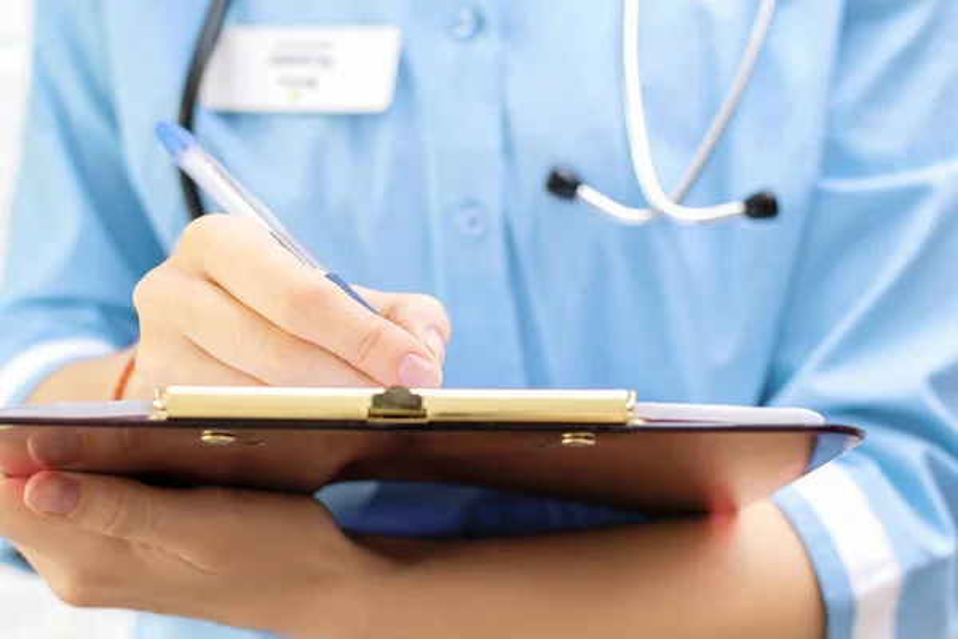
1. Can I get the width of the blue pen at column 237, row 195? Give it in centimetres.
My estimate is 0.9 cm.
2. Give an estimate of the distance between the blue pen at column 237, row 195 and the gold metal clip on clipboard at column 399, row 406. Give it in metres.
0.149 m
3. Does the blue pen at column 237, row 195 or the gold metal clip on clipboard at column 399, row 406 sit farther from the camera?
It's the blue pen.
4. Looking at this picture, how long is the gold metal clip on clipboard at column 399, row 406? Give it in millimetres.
I'd say 112 mm.
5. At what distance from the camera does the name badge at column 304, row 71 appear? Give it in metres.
I'd estimate 0.597 m.
